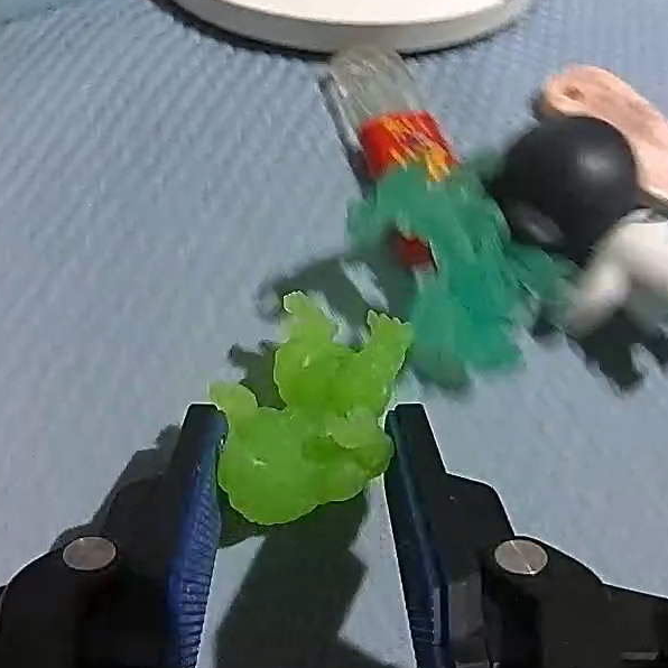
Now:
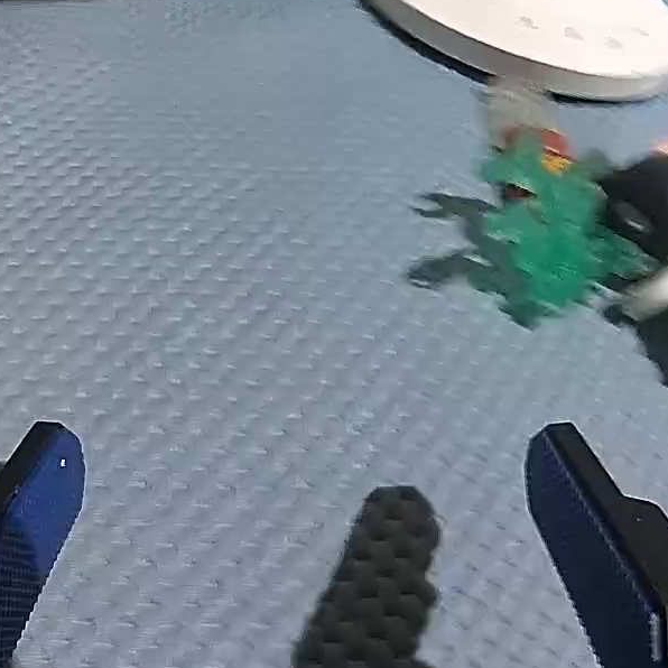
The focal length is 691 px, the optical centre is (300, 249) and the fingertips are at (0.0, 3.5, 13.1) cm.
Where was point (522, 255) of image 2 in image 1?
[425, 315]
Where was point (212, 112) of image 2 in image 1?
[24, 204]
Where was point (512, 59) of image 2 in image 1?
[350, 29]
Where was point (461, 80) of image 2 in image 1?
[294, 68]
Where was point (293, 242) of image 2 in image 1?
[159, 350]
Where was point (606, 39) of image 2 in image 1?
out of view
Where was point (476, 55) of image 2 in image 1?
[307, 34]
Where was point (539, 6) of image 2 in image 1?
out of view
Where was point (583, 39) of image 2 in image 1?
out of view
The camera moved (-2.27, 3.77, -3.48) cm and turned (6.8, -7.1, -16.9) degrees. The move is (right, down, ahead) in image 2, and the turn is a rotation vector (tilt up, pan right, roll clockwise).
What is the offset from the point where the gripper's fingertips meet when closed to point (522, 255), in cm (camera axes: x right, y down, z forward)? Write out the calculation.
Same point in image 1: (425, 315)
Lens distortion: small
Without the rotation = (425, 315) rotated by (-6.8, 7.1, 16.9) degrees = (480, 450)
Shift in y = 450 − 255 = 195 px
Pixels from centre = 450 − 249 = 201 px
Depth = (focal length × move down − pixels from centre × move ahead) / shift = (691 × 3.77 − 201 × (-3.48)) / 195 = (2605.07 − (-699.48)) / 195 = 3304.55 / 195 = 16.9 cm
Right of the camera ≈ 5.7 cm
Down from the camera ≈ 0.2 cm
From the fingertips = (right, down, depth) − fingertips = (5.7, 0.2, 16.9) − (0.0, 3.5, 13.1) = (5.7, -3.3, 3.8) cm
If I closed now, would that point be between the fingertips? no
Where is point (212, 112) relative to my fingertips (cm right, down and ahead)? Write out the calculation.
Same point in image 1: (24, 204)
Lens distortion: large, but it has little effect on this depth
Without the rotation = (24, 204) rotated by (-6.8, 7.1, 16.9) degrees = (131, 223)
Shift in y = 223 − 112 = 111 px
Pixels from centre = 223 − 249 = -26 px
Depth = (focal length × move down − pixels from centre × move ahead) / shift = (691 × 3.77 − (-26) × (-3.48)) / 111 = (2605.07 − 90.48) / 111 = 2514.59 / 111 = 22.7 cm
Right of the camera = (x − centre x) × depth / focal length = (212 − 300) × 22.7 / 691 = -2.9 cm
Down from the camera = (y − centre y) × depth / focal length = (112 − 249) × 22.7 / 691 = -4.5 cm
From the fingertips = (right, down, depth) − fingertips = (-2.9, -4.5, 22.7) − (0.0, 3.5, 13.1) = (-2.9, -8.0, 9.6) cm
If I closed now, would that point be between the fingertips? no
